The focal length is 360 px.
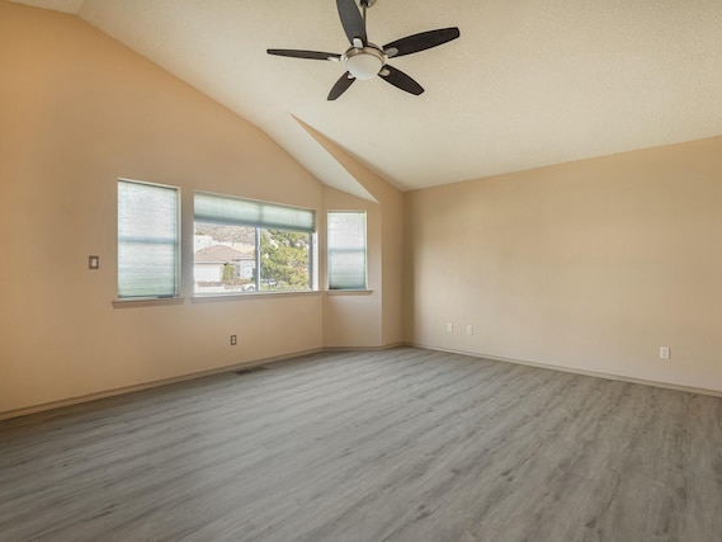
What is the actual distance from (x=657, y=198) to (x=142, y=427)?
18.1 feet

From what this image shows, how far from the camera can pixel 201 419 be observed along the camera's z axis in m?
3.07

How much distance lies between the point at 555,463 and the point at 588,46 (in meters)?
3.08

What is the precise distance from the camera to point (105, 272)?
359cm

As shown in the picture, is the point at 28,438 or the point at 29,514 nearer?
the point at 29,514

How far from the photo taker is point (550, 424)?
9.81 ft

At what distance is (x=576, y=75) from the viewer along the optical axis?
10.4 feet

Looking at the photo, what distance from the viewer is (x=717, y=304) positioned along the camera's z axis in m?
3.67

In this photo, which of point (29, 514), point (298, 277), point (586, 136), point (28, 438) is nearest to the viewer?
point (29, 514)

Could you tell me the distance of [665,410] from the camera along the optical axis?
130 inches

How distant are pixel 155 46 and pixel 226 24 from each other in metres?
1.04

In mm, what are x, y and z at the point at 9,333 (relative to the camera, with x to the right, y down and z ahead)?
(-3031, 535, 3088)

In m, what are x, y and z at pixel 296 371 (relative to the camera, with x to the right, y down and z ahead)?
(-0.82, 1.26, 4.54)

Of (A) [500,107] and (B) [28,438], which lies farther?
(A) [500,107]

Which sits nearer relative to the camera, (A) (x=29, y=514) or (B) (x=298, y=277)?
(A) (x=29, y=514)

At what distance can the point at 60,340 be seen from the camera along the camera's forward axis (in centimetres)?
333

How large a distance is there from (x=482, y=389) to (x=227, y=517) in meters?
2.85

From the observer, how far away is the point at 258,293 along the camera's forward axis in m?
4.89

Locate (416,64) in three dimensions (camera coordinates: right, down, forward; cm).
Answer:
(50, -187, 328)

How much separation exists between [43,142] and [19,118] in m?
0.23

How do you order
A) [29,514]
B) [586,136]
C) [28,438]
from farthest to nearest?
[586,136]
[28,438]
[29,514]

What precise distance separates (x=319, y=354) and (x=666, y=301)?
4.30m

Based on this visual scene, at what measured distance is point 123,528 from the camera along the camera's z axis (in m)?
1.75
